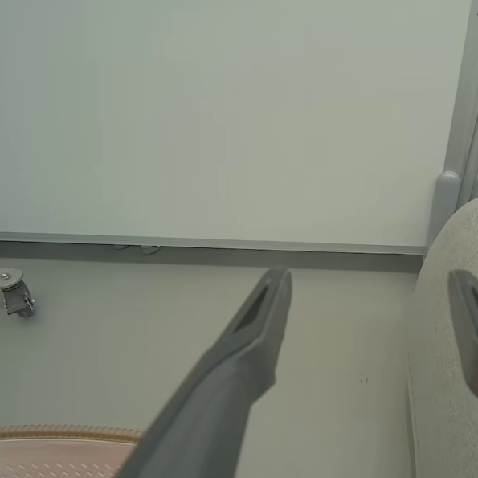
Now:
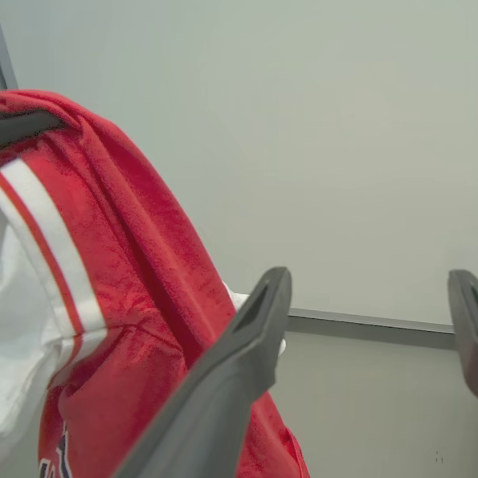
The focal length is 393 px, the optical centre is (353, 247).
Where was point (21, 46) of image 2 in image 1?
out of view
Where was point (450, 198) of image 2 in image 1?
[364, 99]
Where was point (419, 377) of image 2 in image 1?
[344, 299]
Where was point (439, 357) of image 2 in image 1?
[366, 278]
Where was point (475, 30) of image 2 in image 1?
out of view
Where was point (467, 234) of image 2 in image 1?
[386, 142]
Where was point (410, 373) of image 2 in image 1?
[334, 297]
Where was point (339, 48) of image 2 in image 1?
out of view
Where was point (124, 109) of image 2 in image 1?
out of view
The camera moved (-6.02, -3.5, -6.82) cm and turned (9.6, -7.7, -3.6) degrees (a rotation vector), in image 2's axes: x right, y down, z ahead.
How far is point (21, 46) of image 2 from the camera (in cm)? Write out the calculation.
In image 1: out of view, so can't triangulate
Depth: about 68.0 cm
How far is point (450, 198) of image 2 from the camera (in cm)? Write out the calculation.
In image 1: (364, 99)
Lens distortion: small
Without the rotation = (364, 99) rotated by (-9.6, 7.7, 3.6) degrees = (423, 171)
Disparity in x = 423 - 450 = -27 px
Pixels from centre = 423 - 353 = 70 px
Depth = (focal length * move right - pixels from centre * move ahead) / disparity = (393 * (-6.02) - 70 * (-6.82)) / (-27) = (-2365.86 - (-477.4)) / (-27) = -1888.46 / (-27) = 69.9 cm
